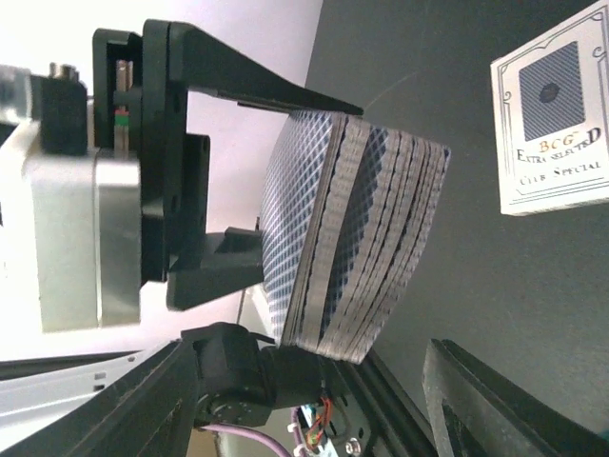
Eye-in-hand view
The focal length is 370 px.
Query: What's the camera's distance to point 36,257? Report lengths in centimetres. Number only.
Result: 7.9
Query: Give me the range from the camera to point 77,101. Report lengths in centimetres. Number only.
Result: 8.1
Query: What depth does the camera see point 44,218 at? Report lengths in centimetres. Number only.
Result: 7.8
Query: What is the depth value of point 217,413? Report lengths in centimetres. Number only.
Result: 31.7
Query: Looking at this photo, is point 304,205 or point 247,317 farther from where the picture was taken?
Result: point 247,317
Query: Give the depth of point 257,279 relative to the camera. Report lengths in centimetres. Number only.
Result: 16.2
Query: Give the 3D distance separating point 77,101 and point 217,413. Report lengths in centimetres. Number only.
Result: 30.2
